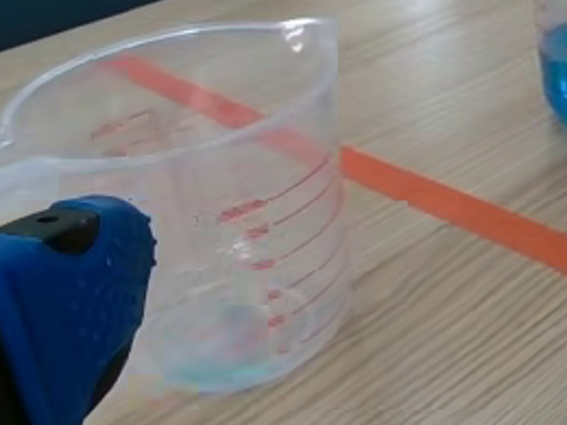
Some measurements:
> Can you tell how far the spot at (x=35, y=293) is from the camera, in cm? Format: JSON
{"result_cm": 9.3}
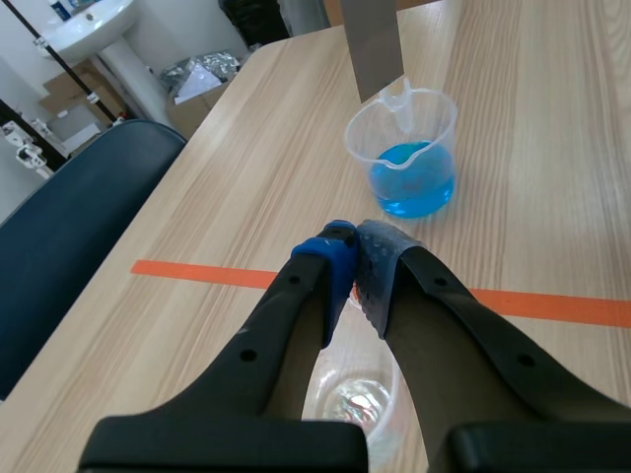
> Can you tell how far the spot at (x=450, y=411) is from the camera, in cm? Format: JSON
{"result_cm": 8.1}
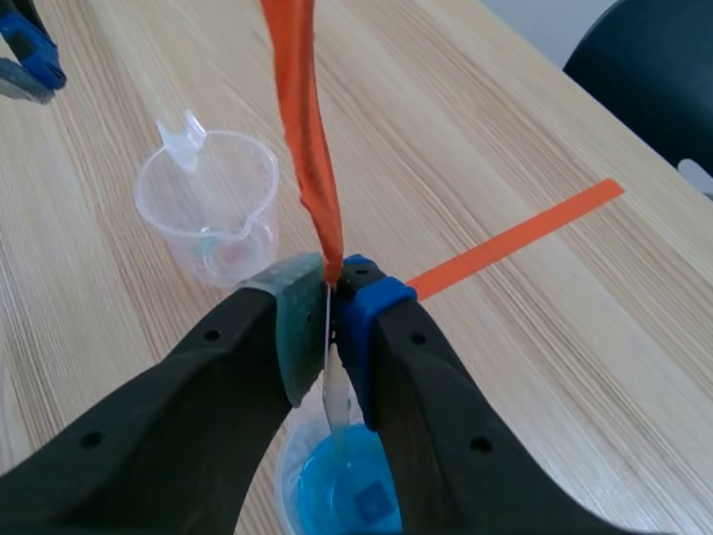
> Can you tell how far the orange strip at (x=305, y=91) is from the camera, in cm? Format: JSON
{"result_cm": 8.9}
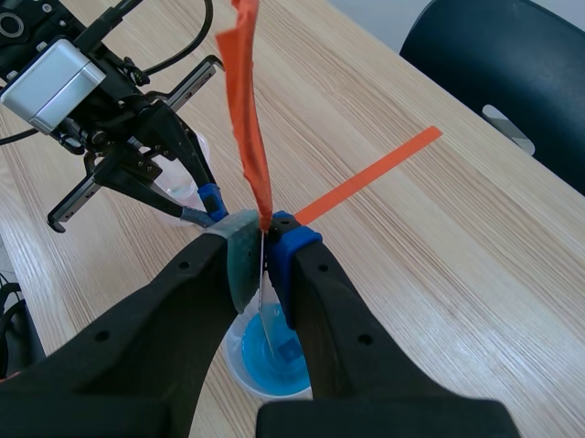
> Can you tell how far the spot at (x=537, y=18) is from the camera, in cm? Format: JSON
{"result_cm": 48.4}
